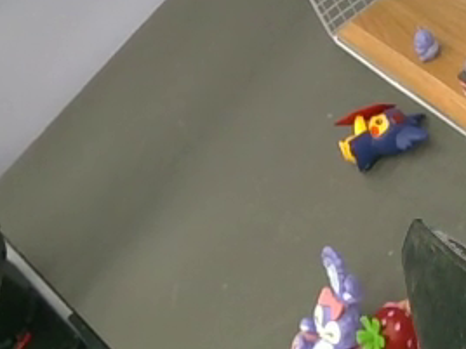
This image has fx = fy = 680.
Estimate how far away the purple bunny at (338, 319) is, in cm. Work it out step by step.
Physical size ≈ 3.1 cm
Edges: (314, 312), (359, 326)
Size in the image = √((359 − 314)² + (326 − 312)²) = 47 px
Depth = focal length × physical size ÷ size in the image = 680 × 3.1 ÷ 47 = 44.9 cm
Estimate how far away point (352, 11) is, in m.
0.712
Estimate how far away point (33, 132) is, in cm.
94.2
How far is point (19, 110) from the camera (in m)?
0.923
